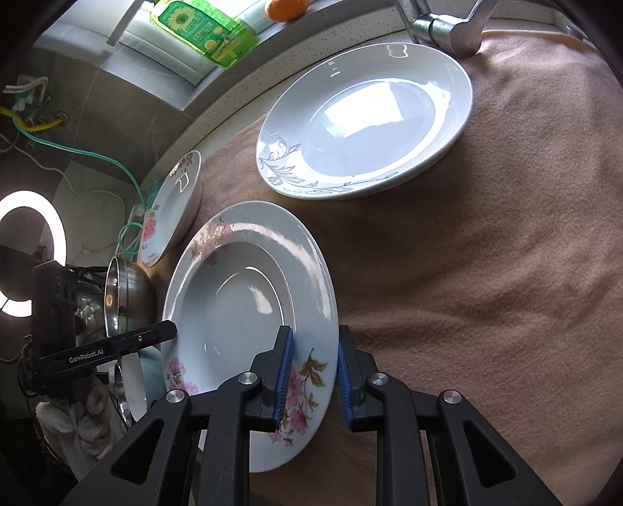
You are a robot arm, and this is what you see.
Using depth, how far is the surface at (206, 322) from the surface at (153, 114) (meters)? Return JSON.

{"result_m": 0.485}

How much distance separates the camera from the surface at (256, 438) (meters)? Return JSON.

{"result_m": 0.123}

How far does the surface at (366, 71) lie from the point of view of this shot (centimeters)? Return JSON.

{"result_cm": 16.4}

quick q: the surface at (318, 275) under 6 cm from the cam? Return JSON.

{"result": false}

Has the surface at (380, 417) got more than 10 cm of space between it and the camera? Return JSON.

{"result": false}

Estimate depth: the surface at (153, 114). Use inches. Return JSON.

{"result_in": 13.8}

